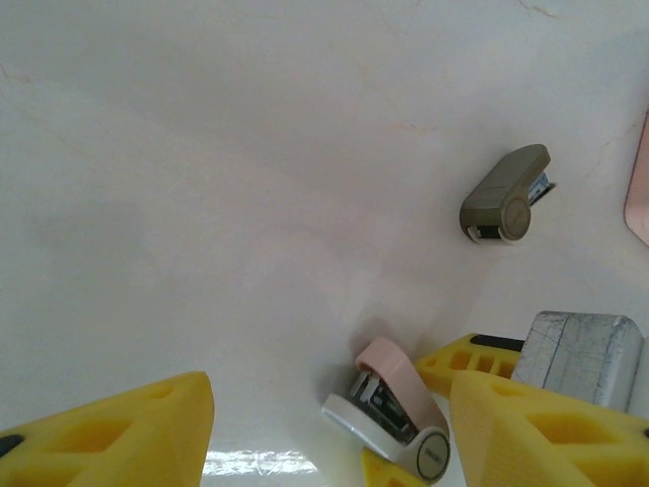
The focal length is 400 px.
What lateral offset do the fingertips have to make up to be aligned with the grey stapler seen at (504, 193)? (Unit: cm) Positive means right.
+9.1
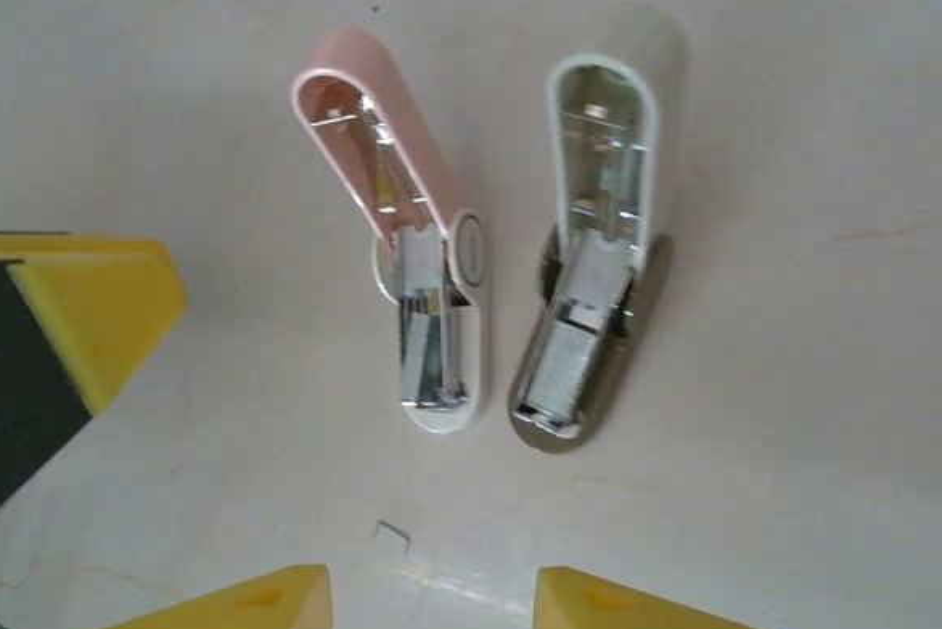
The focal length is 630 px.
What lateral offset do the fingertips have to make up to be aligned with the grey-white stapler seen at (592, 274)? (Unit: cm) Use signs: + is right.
+4.0
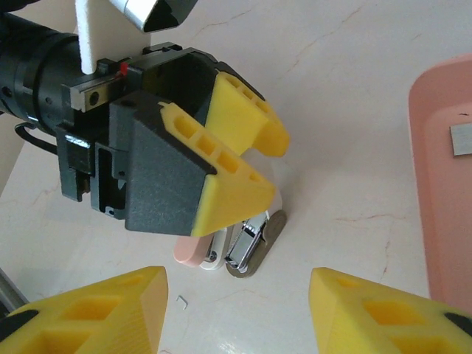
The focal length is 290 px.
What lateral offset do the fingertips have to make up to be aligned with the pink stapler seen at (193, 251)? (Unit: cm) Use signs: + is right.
-3.3
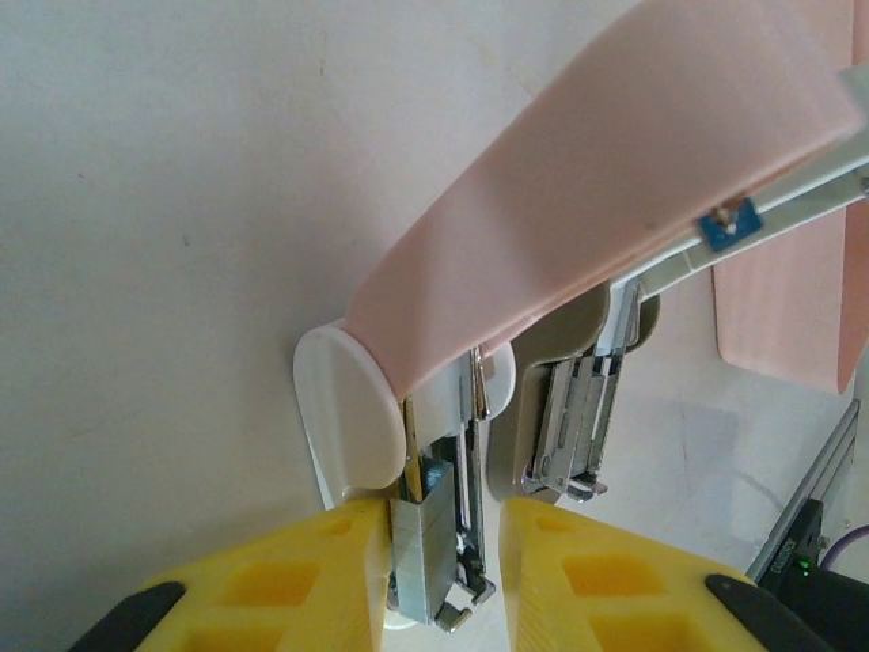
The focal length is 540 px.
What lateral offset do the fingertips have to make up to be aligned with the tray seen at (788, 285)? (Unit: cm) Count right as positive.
+12.7
